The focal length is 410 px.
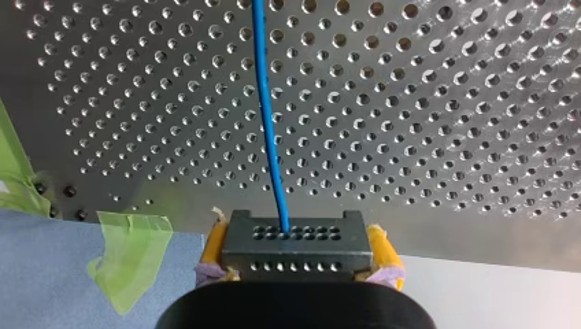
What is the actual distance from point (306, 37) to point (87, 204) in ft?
0.86

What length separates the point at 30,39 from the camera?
0.943 ft

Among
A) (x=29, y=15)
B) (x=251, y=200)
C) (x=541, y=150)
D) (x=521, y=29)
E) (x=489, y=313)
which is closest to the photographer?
(x=521, y=29)

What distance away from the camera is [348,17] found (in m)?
0.25

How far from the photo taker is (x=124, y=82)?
301 millimetres

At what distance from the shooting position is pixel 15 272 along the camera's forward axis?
506 millimetres

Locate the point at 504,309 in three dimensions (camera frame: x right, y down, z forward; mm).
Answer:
(221, 138, 430)

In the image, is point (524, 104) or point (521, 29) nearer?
point (521, 29)

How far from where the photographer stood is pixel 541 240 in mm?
352

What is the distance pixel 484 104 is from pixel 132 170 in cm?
28.2

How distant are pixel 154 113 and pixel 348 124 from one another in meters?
0.15

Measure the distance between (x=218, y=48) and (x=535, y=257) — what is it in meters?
0.32

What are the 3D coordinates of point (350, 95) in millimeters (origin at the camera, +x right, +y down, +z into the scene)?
(40, -56, 286)

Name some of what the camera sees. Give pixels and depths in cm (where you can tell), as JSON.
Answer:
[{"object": "dark grey connector", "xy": [295, 237]}, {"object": "perforated table", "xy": [439, 124], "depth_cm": 29.3}, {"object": "blue cable", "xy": [266, 117]}]

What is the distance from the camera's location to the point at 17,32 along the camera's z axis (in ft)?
0.94

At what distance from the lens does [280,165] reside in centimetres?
33.1

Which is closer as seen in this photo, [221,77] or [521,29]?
[521,29]

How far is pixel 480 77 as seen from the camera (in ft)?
0.88
